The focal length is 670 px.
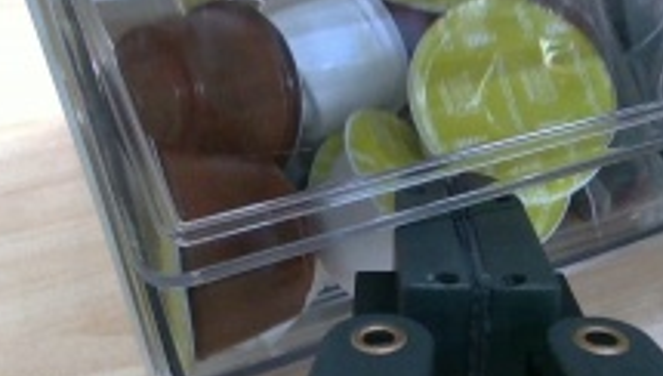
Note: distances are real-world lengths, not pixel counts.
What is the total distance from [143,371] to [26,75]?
0.149 m

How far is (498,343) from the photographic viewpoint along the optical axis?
86 millimetres

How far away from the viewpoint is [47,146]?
27.1 centimetres

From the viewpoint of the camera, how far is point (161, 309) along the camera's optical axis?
0.131m

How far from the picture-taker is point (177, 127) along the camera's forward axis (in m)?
0.165

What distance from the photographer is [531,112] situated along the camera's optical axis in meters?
0.162

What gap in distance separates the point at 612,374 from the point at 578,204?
115 mm

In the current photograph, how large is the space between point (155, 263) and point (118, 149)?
3.1cm

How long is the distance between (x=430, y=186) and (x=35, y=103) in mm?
212

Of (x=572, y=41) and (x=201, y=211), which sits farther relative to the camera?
(x=572, y=41)

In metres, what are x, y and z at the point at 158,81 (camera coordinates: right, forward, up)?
(-0.040, 0.165, 0.024)

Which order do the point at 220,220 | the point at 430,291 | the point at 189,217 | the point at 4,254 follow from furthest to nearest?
the point at 4,254, the point at 189,217, the point at 220,220, the point at 430,291

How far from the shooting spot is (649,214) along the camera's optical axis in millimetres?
166

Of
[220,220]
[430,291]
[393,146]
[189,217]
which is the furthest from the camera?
[393,146]

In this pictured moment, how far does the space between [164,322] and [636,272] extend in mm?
189

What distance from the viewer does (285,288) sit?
0.440 ft

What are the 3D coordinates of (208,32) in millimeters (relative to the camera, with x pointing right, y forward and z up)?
(-30, 173, 38)

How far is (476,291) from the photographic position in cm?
8.6

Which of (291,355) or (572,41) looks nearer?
(291,355)

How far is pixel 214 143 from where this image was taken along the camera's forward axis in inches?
6.58

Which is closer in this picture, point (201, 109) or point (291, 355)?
point (291, 355)

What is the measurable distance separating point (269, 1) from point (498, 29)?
6.0cm

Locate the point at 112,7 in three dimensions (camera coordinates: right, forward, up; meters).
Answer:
(-0.050, 0.166, 0.041)
